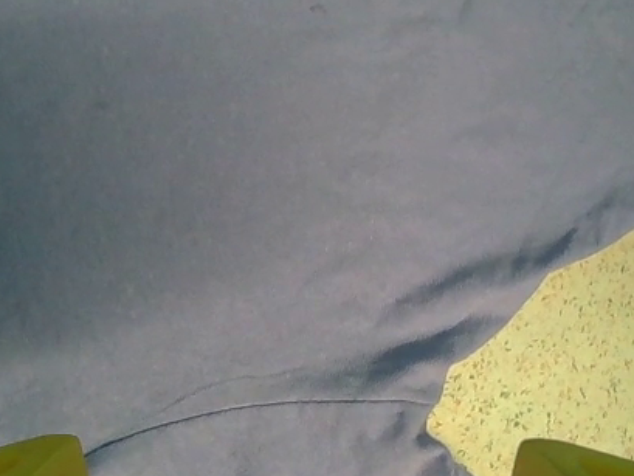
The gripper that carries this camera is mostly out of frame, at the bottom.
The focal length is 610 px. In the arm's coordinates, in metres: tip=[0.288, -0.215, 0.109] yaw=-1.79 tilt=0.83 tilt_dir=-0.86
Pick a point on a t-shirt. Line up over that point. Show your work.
T-shirt: pixel (182, 163)
Going straight down, the gripper lands at: (118, 410)
Gap right in the image ≈ 0.016 m
Gap up in the image ≈ 0.075 m
Image right, in the arm's axes = (cos(yaw), sin(yaw)) = (cos(-1.79), sin(-1.79)) = (-0.217, -0.976)
Image up, in the arm's axes = (-sin(yaw), cos(yaw)) = (0.976, -0.217)
Move = gap right × image right + gap up × image up = 0.016 × (-0.217, -0.976) + 0.075 × (0.976, -0.217) = (0.070, -0.032) m
Goal = tip + move = (0.288, -0.215) + (0.070, -0.032) = (0.358, -0.247) m
Length of the move = √(0.070² + (-0.032)²) = 0.077 m
Lined up before the move (within 0.02 m)? 0.077 ≥ 0.02, so no
